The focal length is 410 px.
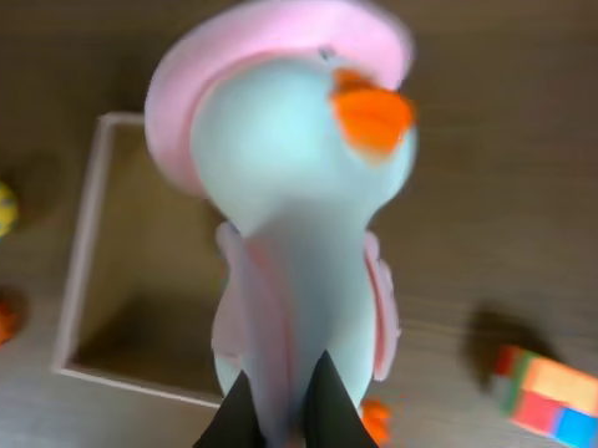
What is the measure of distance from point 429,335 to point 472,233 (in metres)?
0.095

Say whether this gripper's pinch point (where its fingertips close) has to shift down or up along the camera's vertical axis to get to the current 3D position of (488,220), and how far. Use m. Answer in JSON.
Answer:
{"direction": "up", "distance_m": 0.037}

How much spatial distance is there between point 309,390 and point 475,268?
1.037ft

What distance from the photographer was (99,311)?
309mm

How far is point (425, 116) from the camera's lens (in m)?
0.369

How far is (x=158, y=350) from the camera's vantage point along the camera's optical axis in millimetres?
360

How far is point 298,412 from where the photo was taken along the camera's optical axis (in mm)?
68

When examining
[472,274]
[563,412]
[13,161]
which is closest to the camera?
[563,412]

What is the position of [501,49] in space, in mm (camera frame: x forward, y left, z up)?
(370, -181, 157)

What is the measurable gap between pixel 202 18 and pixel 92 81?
0.131 metres

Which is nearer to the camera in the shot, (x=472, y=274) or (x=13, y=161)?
(x=472, y=274)

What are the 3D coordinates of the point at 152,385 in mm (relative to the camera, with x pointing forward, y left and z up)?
(273, 101, -111)

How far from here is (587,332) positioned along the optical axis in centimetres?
33.8

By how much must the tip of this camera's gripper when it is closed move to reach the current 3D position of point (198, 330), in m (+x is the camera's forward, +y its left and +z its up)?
(0.269, 0.086, -0.062)

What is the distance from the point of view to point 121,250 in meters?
0.332

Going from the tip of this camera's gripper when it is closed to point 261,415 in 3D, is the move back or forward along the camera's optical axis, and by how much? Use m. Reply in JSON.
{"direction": "back", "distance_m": 0.030}

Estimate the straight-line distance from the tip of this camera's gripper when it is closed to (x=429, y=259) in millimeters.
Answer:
286

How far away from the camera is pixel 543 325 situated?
342 millimetres

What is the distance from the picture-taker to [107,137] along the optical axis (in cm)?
29.0

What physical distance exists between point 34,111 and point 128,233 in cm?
19.6

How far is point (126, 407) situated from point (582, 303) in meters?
0.407

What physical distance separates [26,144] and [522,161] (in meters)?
0.481

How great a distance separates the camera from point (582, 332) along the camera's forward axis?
1.111ft

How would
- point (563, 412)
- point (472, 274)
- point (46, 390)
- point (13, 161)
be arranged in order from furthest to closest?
point (13, 161), point (46, 390), point (472, 274), point (563, 412)

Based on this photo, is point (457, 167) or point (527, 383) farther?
point (457, 167)

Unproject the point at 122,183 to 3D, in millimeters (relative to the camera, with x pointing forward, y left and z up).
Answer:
(320, 143, 33)

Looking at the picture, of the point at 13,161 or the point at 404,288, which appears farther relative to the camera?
the point at 13,161
